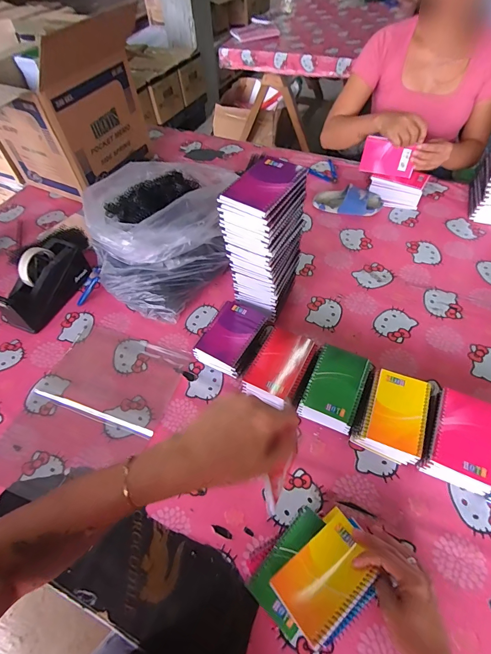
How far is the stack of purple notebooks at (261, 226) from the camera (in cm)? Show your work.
Opposite edges: (265, 156), (253, 306)
Physical span ≈ 28.4 cm
Apparent span = √((265 - 253)² + (306 - 156)²) = 150 px
Focal length ≈ 340 px
Depth = focal length · physical span / apparent span = 340 · 28.4 / 150 = 64.4 cm
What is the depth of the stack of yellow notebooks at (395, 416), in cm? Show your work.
Opposite edges: (416, 379), (385, 458)
Physical span ≈ 14.2 cm
Apparent span = √((416 - 385)² + (458 - 379)²) = 85 px
Depth = focal length · physical span / apparent span = 340 · 14.2 / 85 = 56.8 cm
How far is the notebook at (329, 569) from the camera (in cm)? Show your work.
Opposite edges: (360, 529), (288, 613)
Physical span ≈ 14.6 cm
Apparent span = √((360 - 288)² + (613 - 529)²) = 111 px
Depth = focal length · physical span / apparent span = 340 · 14.6 / 111 = 44.7 cm
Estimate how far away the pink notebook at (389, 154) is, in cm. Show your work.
Opposite edges: (359, 164), (413, 164)
Physical span ≈ 14.3 cm
Apparent span = 413 - 359 = 54 px
Depth = focal length · physical span / apparent span = 340 · 14.3 / 54 = 90.0 cm
